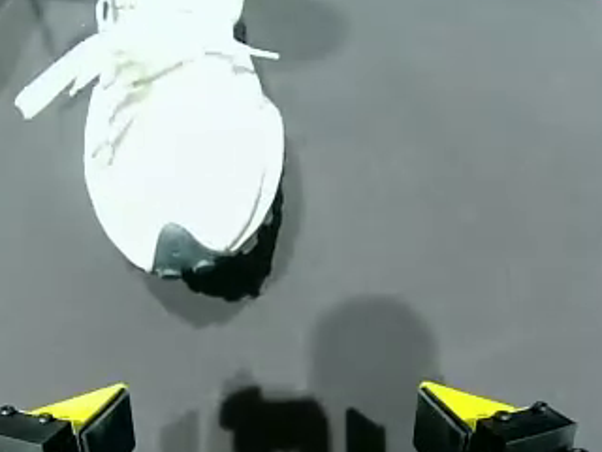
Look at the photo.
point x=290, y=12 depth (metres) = 0.350
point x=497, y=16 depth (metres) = 0.357
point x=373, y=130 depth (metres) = 0.286
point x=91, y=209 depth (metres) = 0.264
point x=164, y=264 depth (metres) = 0.161
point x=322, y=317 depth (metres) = 0.231
